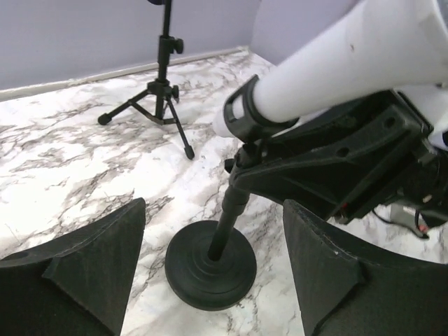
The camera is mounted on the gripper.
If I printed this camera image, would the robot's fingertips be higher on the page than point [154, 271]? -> Yes
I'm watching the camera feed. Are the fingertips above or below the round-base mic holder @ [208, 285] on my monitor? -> Above
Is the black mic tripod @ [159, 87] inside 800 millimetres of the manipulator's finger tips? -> Yes
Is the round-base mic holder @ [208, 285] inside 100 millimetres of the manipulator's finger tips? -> No
